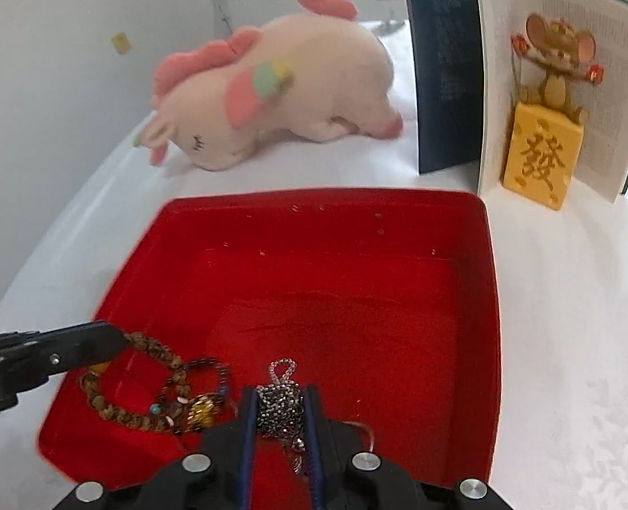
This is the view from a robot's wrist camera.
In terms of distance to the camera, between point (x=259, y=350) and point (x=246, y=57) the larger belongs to point (x=246, y=57).
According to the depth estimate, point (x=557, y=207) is 27.3 cm from the camera.
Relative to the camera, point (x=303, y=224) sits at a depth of 26.9 cm.
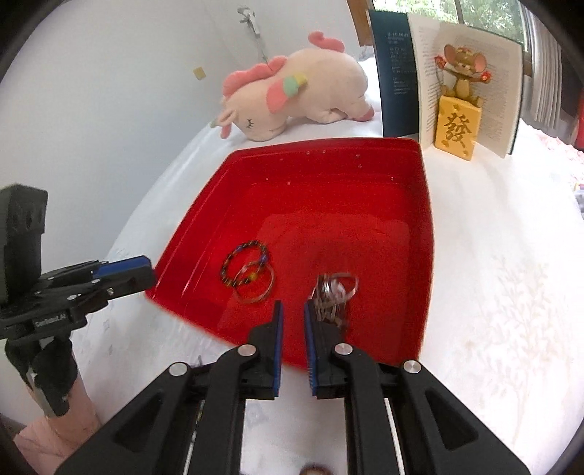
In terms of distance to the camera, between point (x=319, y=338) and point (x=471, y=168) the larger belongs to point (x=471, y=168).
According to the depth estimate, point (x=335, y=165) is 26.2 cm from the camera.
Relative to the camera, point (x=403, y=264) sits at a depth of 19.7 cm.
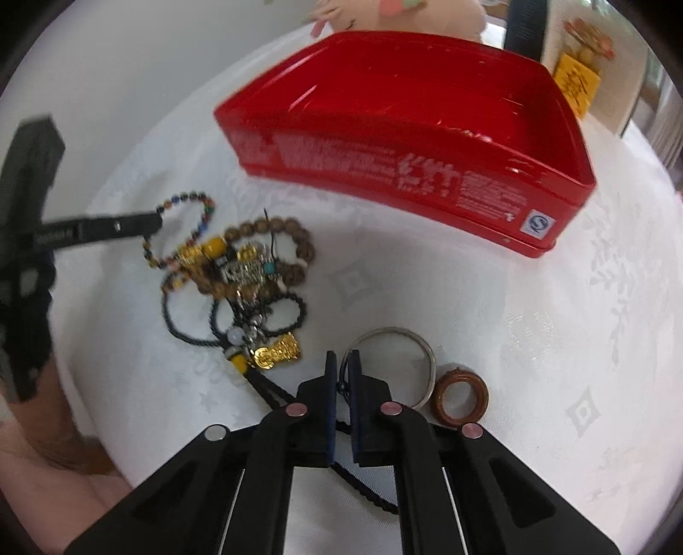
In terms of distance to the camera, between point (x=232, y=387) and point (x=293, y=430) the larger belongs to point (x=232, y=387).
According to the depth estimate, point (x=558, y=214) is 9.4 cm from the camera.
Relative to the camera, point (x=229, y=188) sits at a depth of 19.8 cm.
